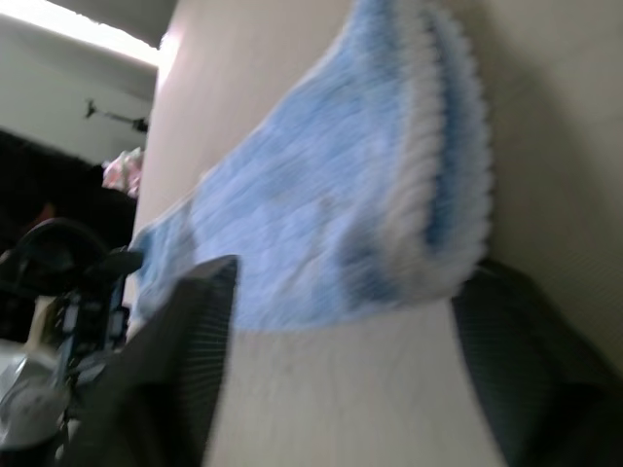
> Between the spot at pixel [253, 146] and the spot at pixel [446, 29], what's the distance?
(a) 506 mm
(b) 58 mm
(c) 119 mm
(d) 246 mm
c
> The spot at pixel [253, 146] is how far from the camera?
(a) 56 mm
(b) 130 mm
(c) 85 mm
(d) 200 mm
d
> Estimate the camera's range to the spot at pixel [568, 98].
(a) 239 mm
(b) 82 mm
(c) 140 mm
b
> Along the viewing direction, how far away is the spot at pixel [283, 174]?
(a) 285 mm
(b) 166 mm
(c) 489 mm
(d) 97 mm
b
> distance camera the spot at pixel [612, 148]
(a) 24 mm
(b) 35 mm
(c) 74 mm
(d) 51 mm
c
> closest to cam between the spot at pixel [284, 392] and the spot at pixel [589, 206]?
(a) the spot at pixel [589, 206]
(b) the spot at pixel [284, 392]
a
